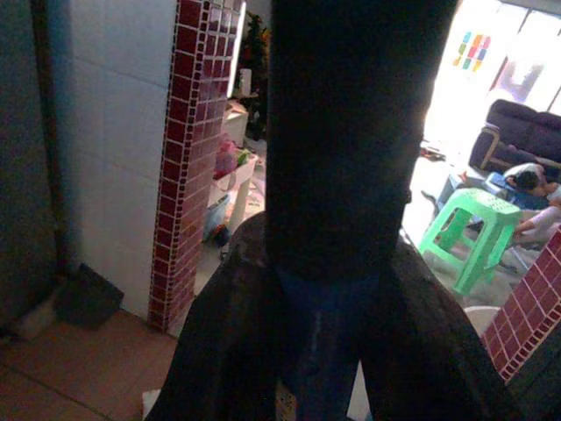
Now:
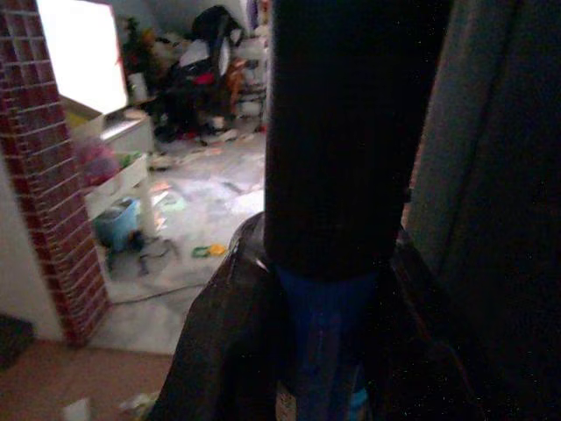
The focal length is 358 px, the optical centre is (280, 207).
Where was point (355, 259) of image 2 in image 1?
on the gripper
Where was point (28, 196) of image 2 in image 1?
[173, 182]
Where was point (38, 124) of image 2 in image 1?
[205, 117]
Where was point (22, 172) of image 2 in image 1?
[179, 159]
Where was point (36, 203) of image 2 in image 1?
[178, 189]
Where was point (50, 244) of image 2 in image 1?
[175, 230]
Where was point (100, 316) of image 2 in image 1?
[183, 305]
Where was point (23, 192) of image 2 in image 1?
[170, 177]
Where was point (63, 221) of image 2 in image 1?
[190, 211]
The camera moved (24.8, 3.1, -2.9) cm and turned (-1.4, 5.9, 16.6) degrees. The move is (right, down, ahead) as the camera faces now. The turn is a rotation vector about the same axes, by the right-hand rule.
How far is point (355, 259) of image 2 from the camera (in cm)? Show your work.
In image 1: it moves with the camera, so can't triangulate
Depth by eye: about 6.5 cm
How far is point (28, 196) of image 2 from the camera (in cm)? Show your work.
In image 1: (173, 182)
Lens distortion: small
Without the rotation = (173, 182) rotated by (1.4, -5.9, -16.6) degrees = (128, 211)
Shift in x = 128 - 28 = 100 px
Pixels from centre = 128 - 280 = -152 px
Depth = (focal length * move right - pixels from centre * move ahead) / shift = (358 * 24.8 - (-152) * (-2.9)) / 100 = (8878.4 - 440.8) / 100 = 8437.6 / 100 = 84.4 cm
